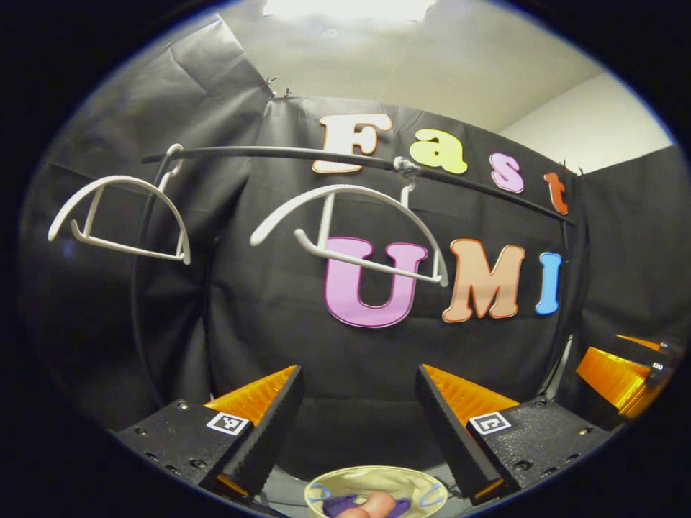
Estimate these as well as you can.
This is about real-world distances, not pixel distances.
(1) The spot at pixel (462, 259) to the spot at pixel (488, 380), how far? Reply in plain English.
Solution: The distance of the spot at pixel (462, 259) from the spot at pixel (488, 380) is about 47.3 centimeters.
(2) Where in the image do you see a black rail, and how far from the camera (in centimeters)?
Solution: (260, 152), 26.9 centimeters
(3) What depth would a depth sensor at the camera report for the spot at pixel (530, 289)? Reply in plain English.
Solution: The distance from the camera to the spot at pixel (530, 289) is 60.5 centimeters.
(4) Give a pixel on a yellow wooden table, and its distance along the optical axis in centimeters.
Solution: No yellow wooden table in view, so I can't say.
